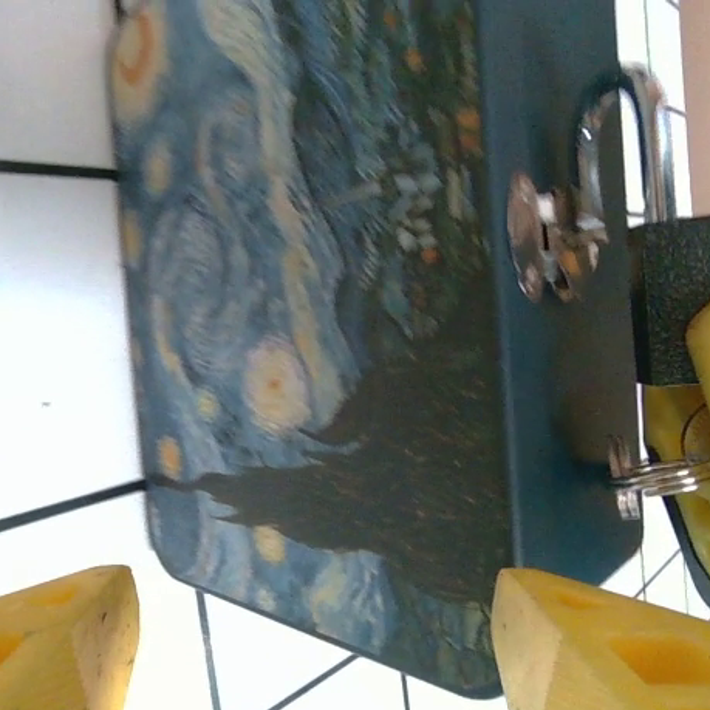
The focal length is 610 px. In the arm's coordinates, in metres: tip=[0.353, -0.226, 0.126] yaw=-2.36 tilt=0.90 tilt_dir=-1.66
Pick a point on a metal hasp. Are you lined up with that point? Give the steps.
Metal hasp: at (559, 235)
Spot straight below the gripper: (39, 512)
Offset right in the picture ≈ 0.053 m
Offset up in the picture ≈ 0.064 m
Picture right, in the arm's axes = (cos(yaw), sin(yaw)) = (cos(-2.36), sin(-2.36)) = (-0.710, -0.704)
Picture up, in the arm's axes = (-sin(yaw), cos(yaw)) = (0.704, -0.710)
Move = offset right × picture right + offset up × picture up = 0.053 × (-0.710, -0.704) + 0.064 × (0.704, -0.710) = (0.007, -0.083) m
Target = tip + move = (0.353, -0.226) + (0.007, -0.083) = (0.360, -0.309) m
Length of the move = √(0.007² + (-0.083)²) = 0.083 m
Lined up (within 0.02 m)? 0.083 ≥ 0.02, so no
